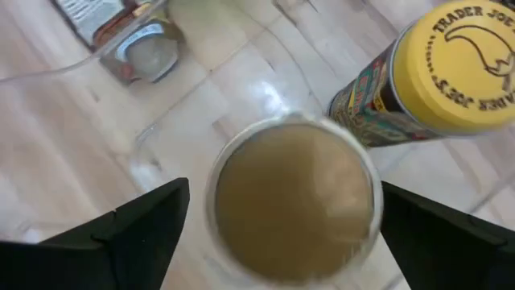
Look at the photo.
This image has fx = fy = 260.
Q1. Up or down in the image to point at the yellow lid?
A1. up

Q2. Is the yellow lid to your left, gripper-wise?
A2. no

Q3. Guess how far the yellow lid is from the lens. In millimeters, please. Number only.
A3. 90

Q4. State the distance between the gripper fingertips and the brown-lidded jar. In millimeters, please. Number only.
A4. 23

